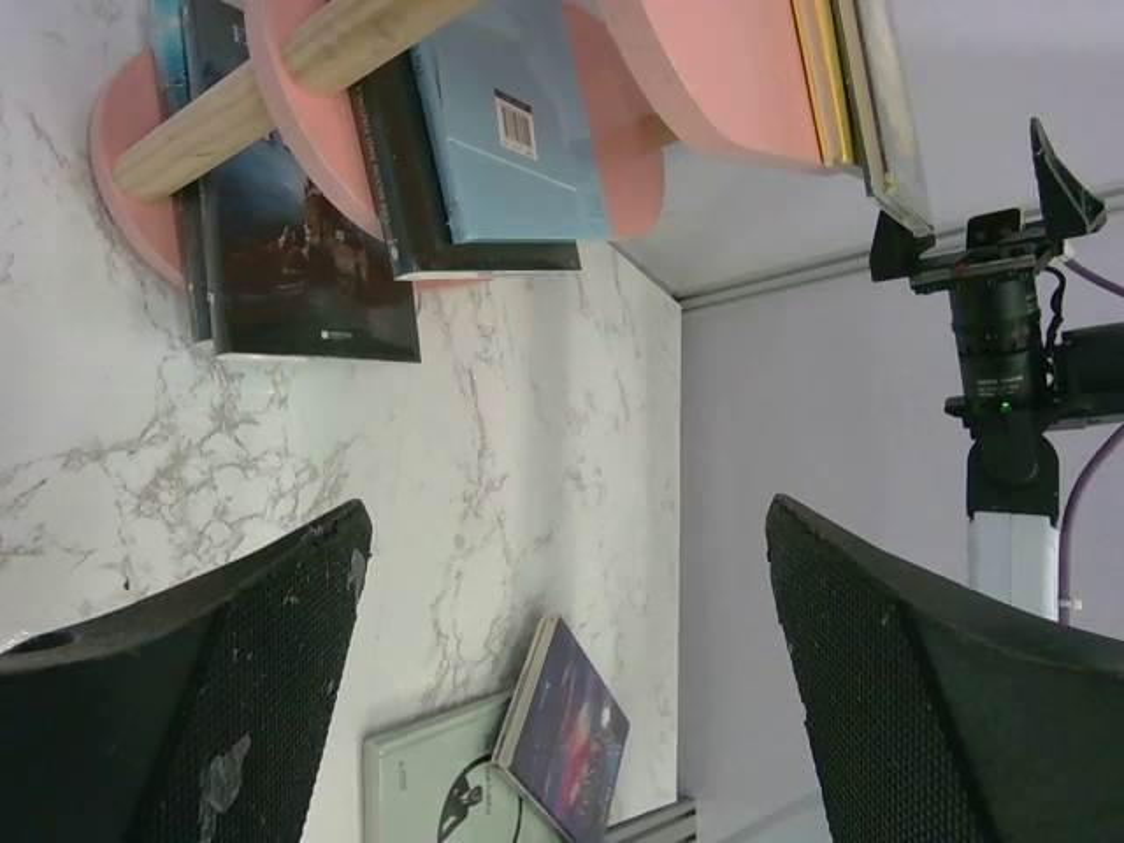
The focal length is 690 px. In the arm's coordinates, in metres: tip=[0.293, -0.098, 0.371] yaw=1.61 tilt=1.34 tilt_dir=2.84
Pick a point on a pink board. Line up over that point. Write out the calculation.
Pink board: at (715, 65)
Where the gripper would land: (7, 576)
Gap right in the image ~ 0.093 m
Gap up in the image ~ 0.188 m
Image right, in the arm's axes = (cos(yaw), sin(yaw)) = (cos(1.61), sin(1.61)) = (-0.039, 0.999)
Image up, in the arm's axes = (-sin(yaw), cos(yaw)) = (-0.999, -0.039)
Move = gap right * image right + gap up * image up = 0.093 * (-0.039, 0.999) + 0.188 * (-0.999, -0.039) = (-0.191, 0.086) m
New position = tip + move = (0.293, -0.098) + (-0.191, 0.086) = (0.102, -0.012) m
Length of the move = sqrt((-0.191)**2 + 0.086**2) = 0.209 m
Already lined up (within 0.02 m)? 0.209 >= 0.02, so no
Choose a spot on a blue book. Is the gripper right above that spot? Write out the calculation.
Blue book: at (497, 71)
Where the gripper would land: (7, 576)
Gap right in the image ~ 0.106 m
Gap up in the image ~ 0.268 m
Image right, in the arm's axes = (cos(yaw), sin(yaw)) = (cos(1.61), sin(1.61)) = (-0.039, 0.999)
Image up, in the arm's axes = (-sin(yaw), cos(yaw)) = (-0.999, -0.039)
Move = gap right * image right + gap up * image up = 0.106 * (-0.039, 0.999) + 0.268 * (-0.999, -0.039) = (-0.272, 0.095) m
New position = tip + move = (0.293, -0.098) + (-0.272, 0.095) = (0.021, -0.003) m
Length of the move = sqrt((-0.272)**2 + 0.095**2) = 0.288 m
Lined up (within 0.02 m)? 0.288 >= 0.02, so no
